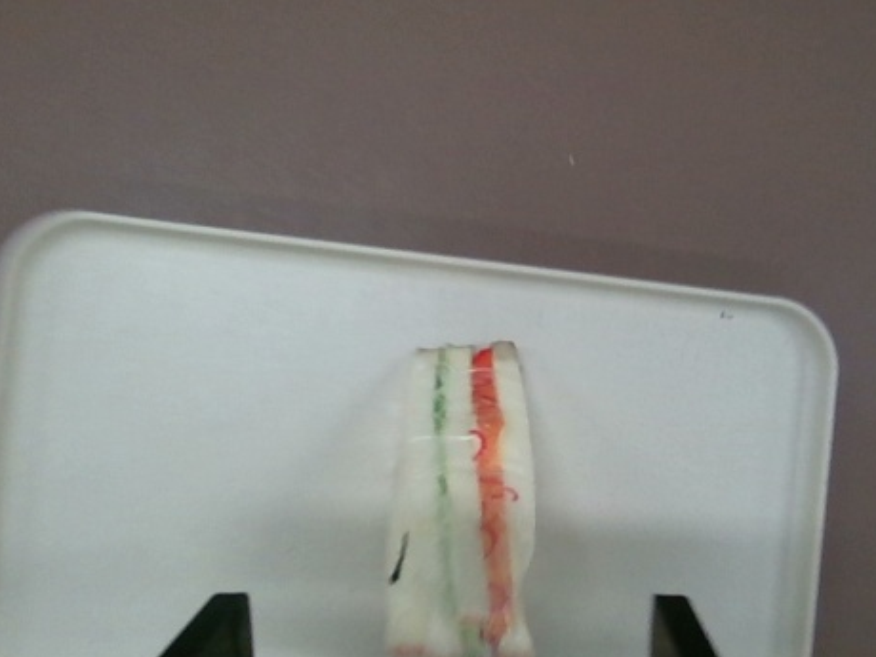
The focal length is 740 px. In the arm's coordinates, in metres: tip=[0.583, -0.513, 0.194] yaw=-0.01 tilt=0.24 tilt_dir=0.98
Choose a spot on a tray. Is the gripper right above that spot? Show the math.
Tray: at (145, 402)
Going straight down, the gripper lands at: (434, 513)
Error right in the image ≈ -0.124 m
Error up in the image ≈ 0.048 m
Image right, in the arm's axes = (cos(yaw), sin(yaw)) = (cos(-0.01), sin(-0.01)) = (1.000, -0.010)
Image up, in the arm's axes = (-sin(yaw), cos(yaw)) = (0.010, 1.000)
Move = error right × image right + error up × image up = -0.124 × (1.000, -0.010) + 0.048 × (0.010, 1.000) = (-0.124, 0.049) m
Target = tip + move = (0.583, -0.513) + (-0.124, 0.049) = (0.459, -0.464) m
Distance to move = √((-0.124)² + 0.049²) = 0.133 m
Lined up (within 0.02 m)? 0.133 ≥ 0.02, so no
